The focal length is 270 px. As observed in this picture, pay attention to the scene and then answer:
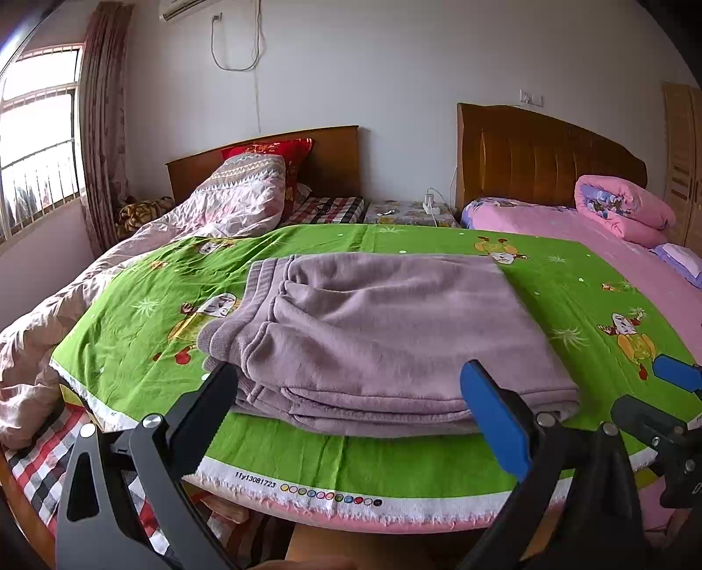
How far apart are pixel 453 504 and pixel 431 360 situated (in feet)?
0.362

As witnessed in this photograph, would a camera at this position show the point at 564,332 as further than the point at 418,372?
Yes

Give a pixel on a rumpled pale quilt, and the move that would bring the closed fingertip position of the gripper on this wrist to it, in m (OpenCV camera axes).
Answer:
[211,206], offset (-0.714, -0.470, 1.115)

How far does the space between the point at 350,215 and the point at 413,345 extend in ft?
3.735

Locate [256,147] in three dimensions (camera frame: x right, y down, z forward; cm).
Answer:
(-55.0, -85.4, 140.9)

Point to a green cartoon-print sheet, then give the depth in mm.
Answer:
[145, 285], 392 mm

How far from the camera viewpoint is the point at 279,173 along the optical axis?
4.028 feet

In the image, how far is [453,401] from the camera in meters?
0.159

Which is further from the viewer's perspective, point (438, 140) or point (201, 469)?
point (438, 140)

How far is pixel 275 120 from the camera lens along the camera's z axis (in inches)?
57.61

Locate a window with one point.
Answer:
[35,140]

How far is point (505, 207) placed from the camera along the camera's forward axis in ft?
3.654

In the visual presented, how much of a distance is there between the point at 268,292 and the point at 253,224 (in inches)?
33.29

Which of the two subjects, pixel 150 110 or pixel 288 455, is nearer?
pixel 288 455

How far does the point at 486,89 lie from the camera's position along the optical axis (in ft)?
3.800

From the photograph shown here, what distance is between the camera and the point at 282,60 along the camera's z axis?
1.237 meters

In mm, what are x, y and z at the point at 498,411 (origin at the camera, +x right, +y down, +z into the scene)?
(49, 39, 72)

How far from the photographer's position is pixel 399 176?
1545 mm

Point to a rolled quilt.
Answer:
(623, 206)

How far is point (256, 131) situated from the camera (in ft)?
4.960

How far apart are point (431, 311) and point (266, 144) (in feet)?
5.252
